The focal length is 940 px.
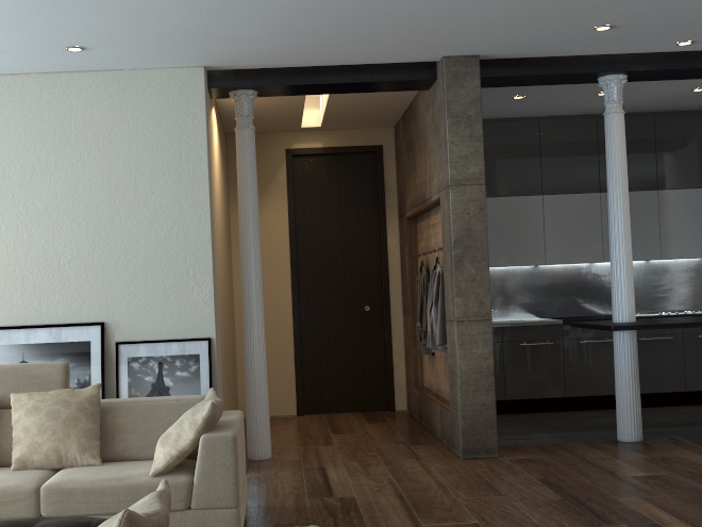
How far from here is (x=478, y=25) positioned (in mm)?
6321

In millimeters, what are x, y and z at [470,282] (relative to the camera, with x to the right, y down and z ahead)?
(885, 144, 7068)

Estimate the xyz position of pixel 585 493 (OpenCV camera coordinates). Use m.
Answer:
(1.41, 1.39, 5.75)

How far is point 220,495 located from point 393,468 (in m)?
2.27

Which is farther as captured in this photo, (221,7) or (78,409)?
(221,7)

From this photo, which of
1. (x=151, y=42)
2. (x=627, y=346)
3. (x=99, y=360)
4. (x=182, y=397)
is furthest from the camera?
(x=627, y=346)

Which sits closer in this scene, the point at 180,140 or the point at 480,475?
the point at 480,475

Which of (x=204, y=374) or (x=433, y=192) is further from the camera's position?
(x=433, y=192)

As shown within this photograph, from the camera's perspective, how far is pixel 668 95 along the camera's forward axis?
30.0 ft

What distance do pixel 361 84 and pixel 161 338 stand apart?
8.23 ft

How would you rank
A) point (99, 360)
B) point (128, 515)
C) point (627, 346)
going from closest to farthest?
1. point (128, 515)
2. point (99, 360)
3. point (627, 346)

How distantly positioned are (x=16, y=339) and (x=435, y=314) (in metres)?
3.32

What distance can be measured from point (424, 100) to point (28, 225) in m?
3.40

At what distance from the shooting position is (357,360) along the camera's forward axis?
10.0 m

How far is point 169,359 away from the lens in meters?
6.84

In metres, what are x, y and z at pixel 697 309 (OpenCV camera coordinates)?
(3.57, 0.48, 9.98)

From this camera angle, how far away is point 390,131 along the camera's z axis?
1002cm

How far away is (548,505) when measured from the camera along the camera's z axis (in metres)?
5.48

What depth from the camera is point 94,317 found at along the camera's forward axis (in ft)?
22.5

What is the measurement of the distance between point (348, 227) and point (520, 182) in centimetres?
184

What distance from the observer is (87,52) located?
6411mm

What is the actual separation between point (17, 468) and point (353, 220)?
5.62 metres

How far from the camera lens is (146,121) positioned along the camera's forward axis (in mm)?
6927
